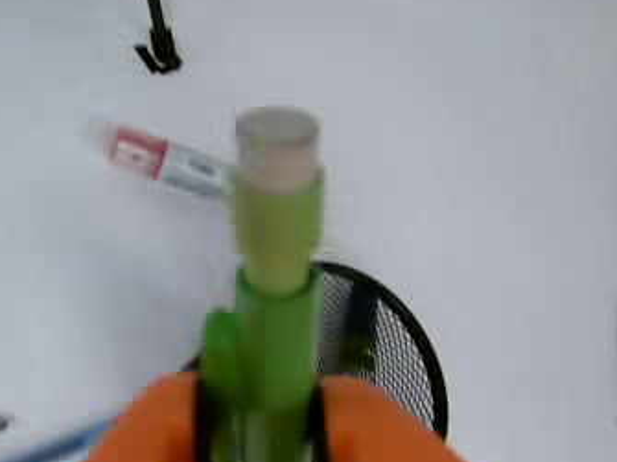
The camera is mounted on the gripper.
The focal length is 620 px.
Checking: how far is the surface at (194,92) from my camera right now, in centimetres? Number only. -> 39.5
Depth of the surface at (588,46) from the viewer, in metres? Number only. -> 0.562
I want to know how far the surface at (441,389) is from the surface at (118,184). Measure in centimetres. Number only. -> 20.1
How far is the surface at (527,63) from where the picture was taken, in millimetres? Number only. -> 575
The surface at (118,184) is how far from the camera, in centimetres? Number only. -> 33.9
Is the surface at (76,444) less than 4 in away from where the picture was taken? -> no
